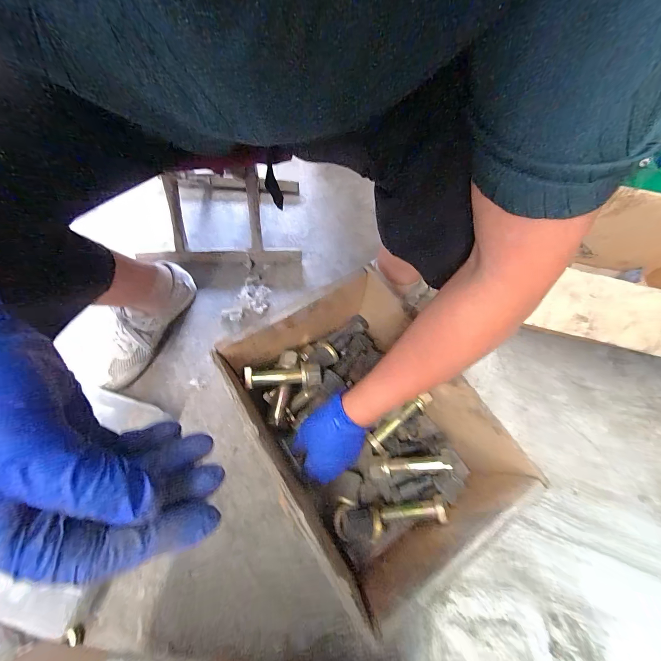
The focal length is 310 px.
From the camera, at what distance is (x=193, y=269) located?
63.8cm

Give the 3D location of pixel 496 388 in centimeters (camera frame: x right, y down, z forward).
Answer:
(32.2, 11.2, 61.0)

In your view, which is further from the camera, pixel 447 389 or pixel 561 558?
pixel 561 558

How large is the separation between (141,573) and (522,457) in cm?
56.5

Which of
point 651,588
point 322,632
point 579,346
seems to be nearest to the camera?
point 322,632

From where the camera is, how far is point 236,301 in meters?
0.630

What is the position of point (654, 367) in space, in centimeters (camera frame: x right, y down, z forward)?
(64.3, 7.3, 62.6)

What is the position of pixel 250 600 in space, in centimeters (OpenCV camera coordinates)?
(-11.9, 39.6, 45.0)

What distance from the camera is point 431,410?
52.6 cm

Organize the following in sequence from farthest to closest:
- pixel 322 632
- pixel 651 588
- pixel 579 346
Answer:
pixel 579 346, pixel 651 588, pixel 322 632

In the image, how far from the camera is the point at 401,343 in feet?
1.051

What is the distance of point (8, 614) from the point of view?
39.2 centimetres

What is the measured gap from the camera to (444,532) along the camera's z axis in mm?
413

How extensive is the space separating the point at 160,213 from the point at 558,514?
3.183ft

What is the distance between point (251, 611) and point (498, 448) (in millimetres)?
420

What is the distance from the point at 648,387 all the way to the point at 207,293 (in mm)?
893

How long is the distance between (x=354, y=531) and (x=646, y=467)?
1.787 ft

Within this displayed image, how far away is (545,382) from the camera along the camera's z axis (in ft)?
2.005

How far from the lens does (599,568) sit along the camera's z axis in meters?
0.491

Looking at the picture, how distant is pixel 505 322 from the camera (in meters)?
0.248

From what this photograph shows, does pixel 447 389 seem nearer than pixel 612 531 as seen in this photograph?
Yes

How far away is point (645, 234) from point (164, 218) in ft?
3.364
